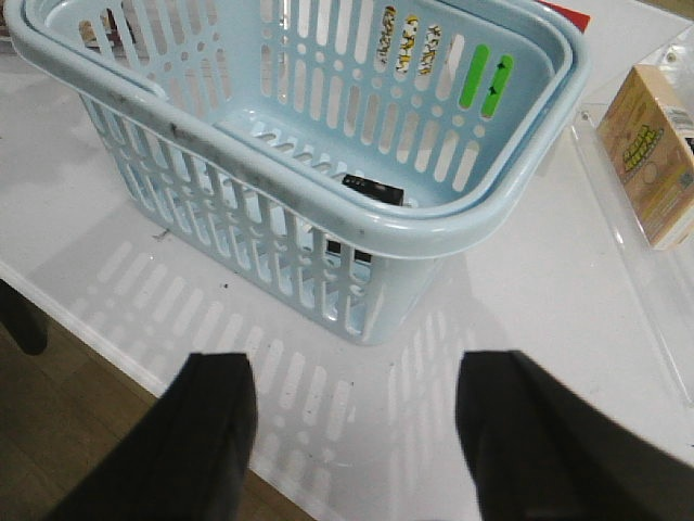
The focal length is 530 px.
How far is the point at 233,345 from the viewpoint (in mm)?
394

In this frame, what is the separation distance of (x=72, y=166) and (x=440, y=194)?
13.05 inches

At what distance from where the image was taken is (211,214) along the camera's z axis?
36.1 centimetres

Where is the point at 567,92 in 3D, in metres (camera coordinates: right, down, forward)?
(0.125, -0.086, 0.301)

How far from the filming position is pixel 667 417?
386 millimetres

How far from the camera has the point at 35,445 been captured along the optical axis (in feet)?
3.545

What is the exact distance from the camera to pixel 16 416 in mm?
1112

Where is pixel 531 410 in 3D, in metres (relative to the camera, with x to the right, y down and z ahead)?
(0.032, 0.027, 0.091)

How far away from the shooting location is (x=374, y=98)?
46.7 cm

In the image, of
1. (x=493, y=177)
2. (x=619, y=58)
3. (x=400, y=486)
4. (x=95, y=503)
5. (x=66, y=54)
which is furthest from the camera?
(x=619, y=58)

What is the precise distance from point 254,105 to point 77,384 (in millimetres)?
908

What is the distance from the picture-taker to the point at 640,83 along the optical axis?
48.5 cm

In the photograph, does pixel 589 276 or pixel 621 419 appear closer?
pixel 621 419

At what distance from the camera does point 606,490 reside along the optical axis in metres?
0.069

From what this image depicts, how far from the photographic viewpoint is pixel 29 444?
108.1 cm

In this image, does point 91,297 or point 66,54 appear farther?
point 91,297

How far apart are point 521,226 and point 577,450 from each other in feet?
1.403

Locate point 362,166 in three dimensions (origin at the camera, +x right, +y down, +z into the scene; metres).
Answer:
(0.018, -0.076, 0.498)

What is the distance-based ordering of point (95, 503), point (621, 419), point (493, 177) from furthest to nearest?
point (621, 419)
point (493, 177)
point (95, 503)

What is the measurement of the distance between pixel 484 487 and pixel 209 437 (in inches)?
1.87

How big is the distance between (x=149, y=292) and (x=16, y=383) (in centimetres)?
95.4

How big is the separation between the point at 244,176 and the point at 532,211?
32.5cm

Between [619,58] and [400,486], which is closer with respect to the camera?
[400,486]
